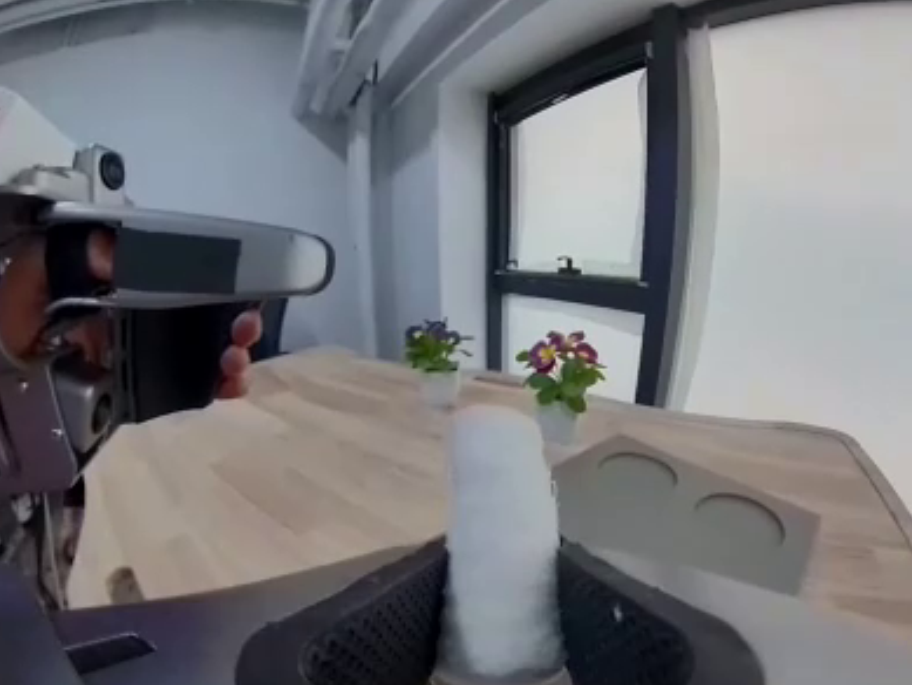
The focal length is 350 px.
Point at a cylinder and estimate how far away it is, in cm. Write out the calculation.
Location: (500, 524)
Edges: (446, 540), (559, 540)
Apparent size = 559 - 446 = 113 px
Actual size ≈ 3.4 cm
Depth = focal length * actual size / apparent size = 350 * 3.4 / 113 = 10.5 cm
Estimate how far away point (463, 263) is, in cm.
155.3
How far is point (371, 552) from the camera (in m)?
0.290
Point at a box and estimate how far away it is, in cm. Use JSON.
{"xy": [685, 510], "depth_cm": 27.8}
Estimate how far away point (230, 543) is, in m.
0.279
